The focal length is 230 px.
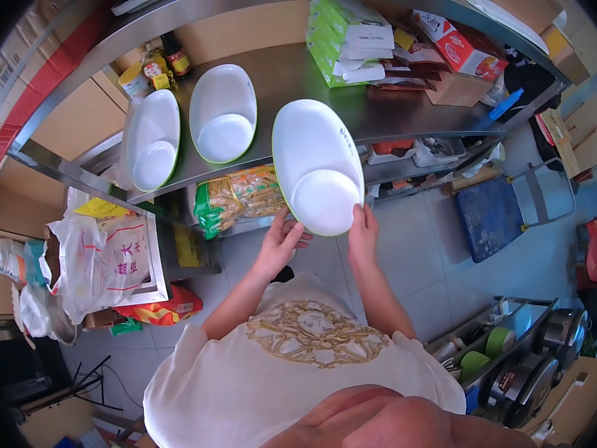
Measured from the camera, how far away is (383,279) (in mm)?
440

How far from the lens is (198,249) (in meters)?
1.350

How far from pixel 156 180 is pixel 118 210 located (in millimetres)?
383

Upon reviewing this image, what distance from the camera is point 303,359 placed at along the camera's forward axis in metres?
0.238

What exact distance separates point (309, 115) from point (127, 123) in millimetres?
620

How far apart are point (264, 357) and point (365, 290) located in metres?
0.278

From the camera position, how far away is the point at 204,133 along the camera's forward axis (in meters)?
0.541

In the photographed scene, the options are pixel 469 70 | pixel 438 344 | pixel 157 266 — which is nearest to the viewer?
pixel 469 70

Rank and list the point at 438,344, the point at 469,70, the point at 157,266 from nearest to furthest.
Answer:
the point at 469,70 → the point at 157,266 → the point at 438,344

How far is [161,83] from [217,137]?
357mm

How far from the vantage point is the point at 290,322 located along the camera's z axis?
322 mm

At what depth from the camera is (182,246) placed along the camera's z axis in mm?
1209

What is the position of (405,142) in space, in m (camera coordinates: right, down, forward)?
(0.485, -0.373, 0.919)

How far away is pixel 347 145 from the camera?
1.751ft

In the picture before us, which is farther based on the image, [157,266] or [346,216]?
[157,266]

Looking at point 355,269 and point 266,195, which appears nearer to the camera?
point 355,269

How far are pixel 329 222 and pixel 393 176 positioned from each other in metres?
0.851

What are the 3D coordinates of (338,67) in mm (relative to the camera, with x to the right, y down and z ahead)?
(102, -413, 496)

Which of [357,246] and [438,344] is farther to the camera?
[438,344]

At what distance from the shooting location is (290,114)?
53.3 centimetres

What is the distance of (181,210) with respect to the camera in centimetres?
103.7

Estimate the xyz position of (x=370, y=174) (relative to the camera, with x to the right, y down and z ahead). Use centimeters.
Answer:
(34.9, -23.9, 106.0)

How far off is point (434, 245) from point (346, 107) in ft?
4.779
